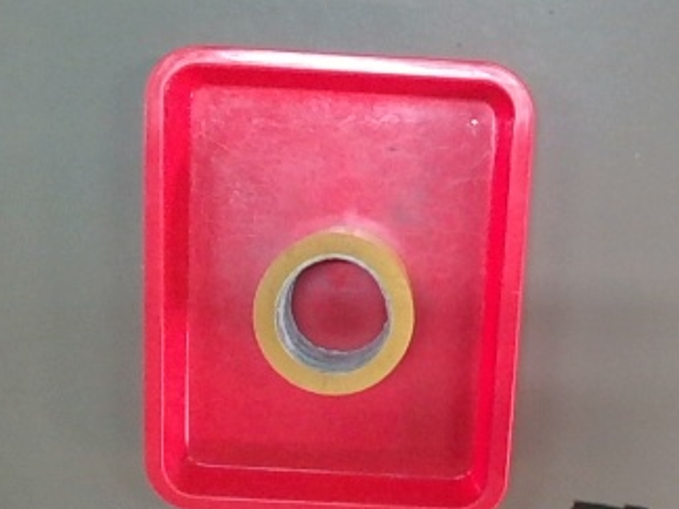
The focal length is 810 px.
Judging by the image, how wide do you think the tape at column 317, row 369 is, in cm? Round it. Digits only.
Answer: 11
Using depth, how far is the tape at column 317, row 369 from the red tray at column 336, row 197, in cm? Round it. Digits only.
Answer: 12
